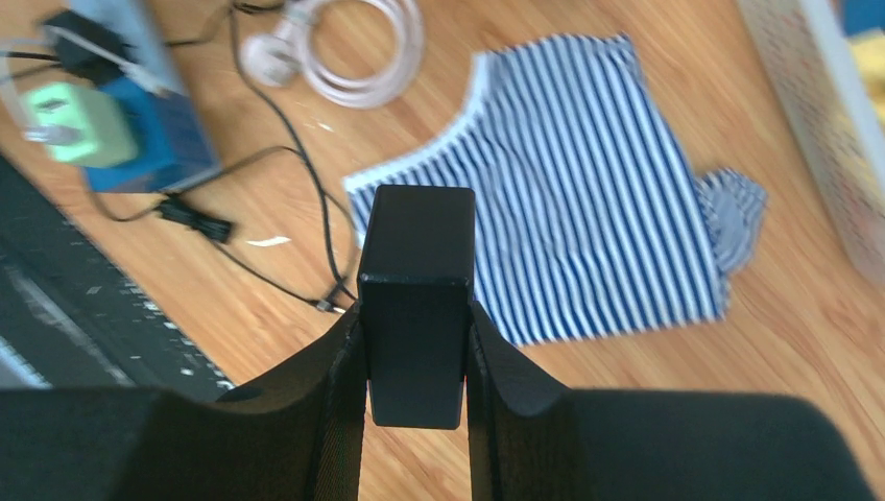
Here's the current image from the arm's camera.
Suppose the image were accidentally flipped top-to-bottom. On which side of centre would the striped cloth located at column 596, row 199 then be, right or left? Right
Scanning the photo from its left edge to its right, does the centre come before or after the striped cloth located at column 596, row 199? Before
